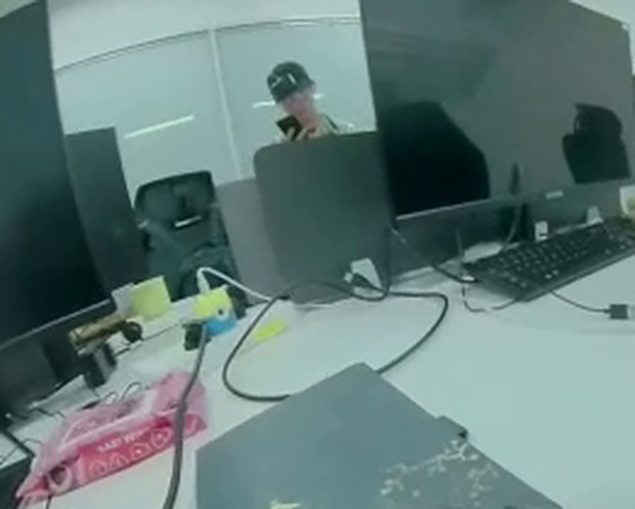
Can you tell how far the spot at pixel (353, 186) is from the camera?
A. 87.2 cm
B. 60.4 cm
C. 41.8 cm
B.

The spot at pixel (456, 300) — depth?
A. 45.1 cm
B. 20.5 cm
A.

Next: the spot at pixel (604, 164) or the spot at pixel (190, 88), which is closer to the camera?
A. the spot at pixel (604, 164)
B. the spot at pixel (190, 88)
A.

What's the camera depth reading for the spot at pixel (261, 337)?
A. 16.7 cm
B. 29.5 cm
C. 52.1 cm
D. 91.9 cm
C.

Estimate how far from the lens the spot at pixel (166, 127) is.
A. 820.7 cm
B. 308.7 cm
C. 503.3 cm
B.

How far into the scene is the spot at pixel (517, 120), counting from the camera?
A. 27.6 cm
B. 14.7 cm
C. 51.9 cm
C.

